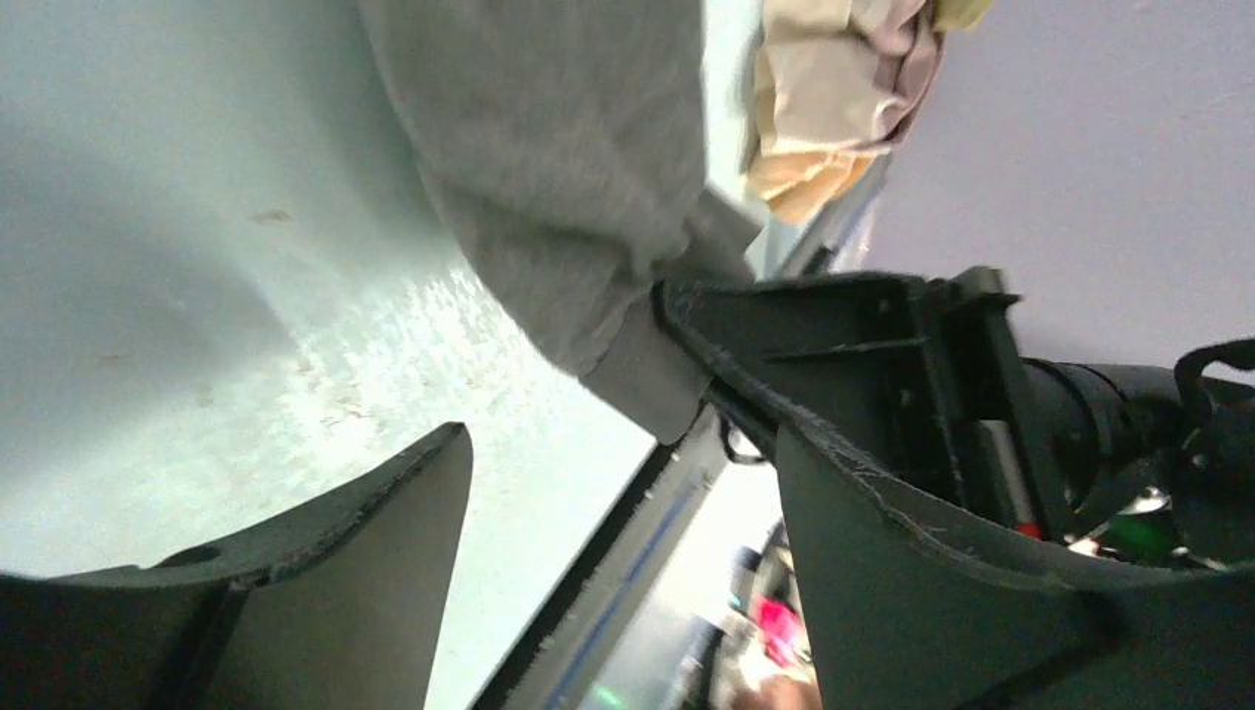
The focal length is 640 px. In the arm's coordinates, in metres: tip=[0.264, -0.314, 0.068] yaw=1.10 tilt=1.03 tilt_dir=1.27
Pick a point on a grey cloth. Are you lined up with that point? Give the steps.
Grey cloth: at (546, 88)
Spot straight below the gripper: (426, 345)
Gap right in the image ≈ 0.026 m
Gap up in the image ≈ 0.066 m
Image right, in the arm's axes = (cos(yaw), sin(yaw)) = (cos(1.10), sin(1.10)) = (0.454, 0.891)
Image up, in the arm's axes = (-sin(yaw), cos(yaw)) = (-0.891, 0.454)
Move = gap right × image right + gap up × image up = 0.026 × (0.454, 0.891) + 0.066 × (-0.891, 0.454) = (-0.047, 0.053) m
Goal = tip + move = (0.264, -0.314) + (-0.047, 0.053) = (0.217, -0.261) m
Length of the move = √((-0.047)² + 0.053²) = 0.071 m
Lined up (within 0.02 m)? 0.071 ≥ 0.02, so no
